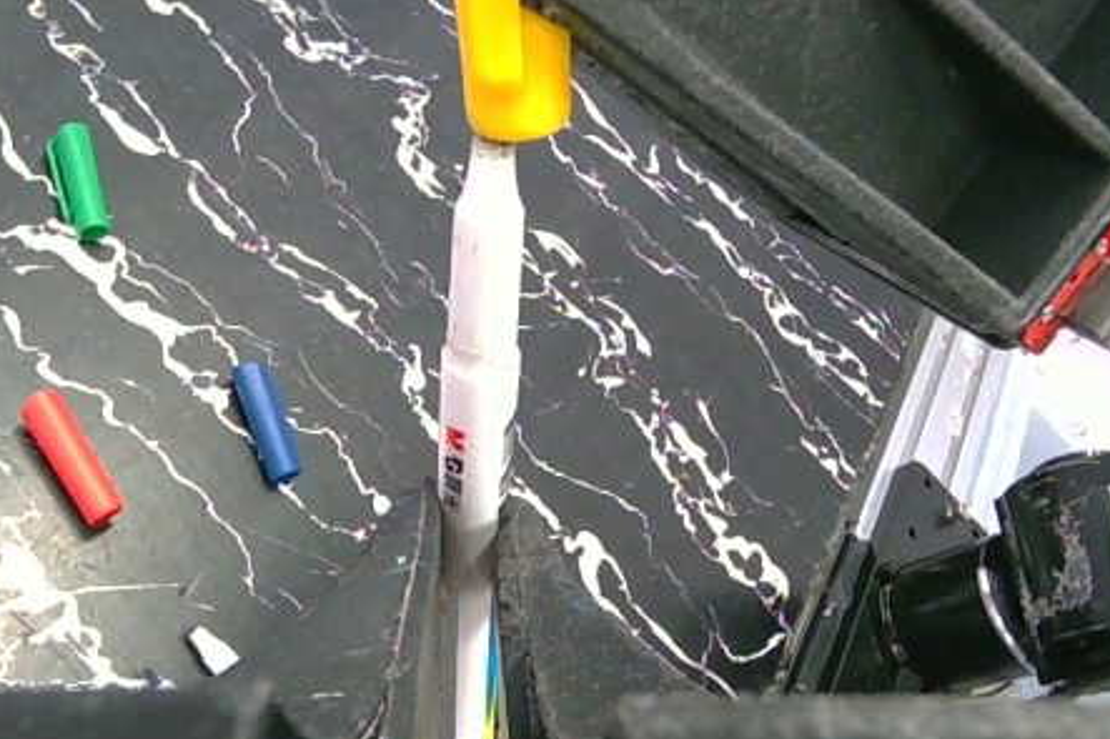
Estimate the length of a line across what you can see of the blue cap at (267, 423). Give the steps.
Actual size ≈ 4.2 cm
Edges: (247, 364), (288, 480)
Size in the image = √((288 - 247)² + (480 - 364)²) = 123 px
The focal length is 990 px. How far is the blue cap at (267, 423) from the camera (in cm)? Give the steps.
Depth = focal length · actual size / size in the image = 990 · 4.2 / 123 = 33.8 cm
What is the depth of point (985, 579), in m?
0.42
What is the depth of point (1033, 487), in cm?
38.8
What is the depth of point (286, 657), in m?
0.09
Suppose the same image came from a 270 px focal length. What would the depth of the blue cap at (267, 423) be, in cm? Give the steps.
Depth = focal length · actual size / size in the image = 270 · 4.2 / 123 = 9.2 cm
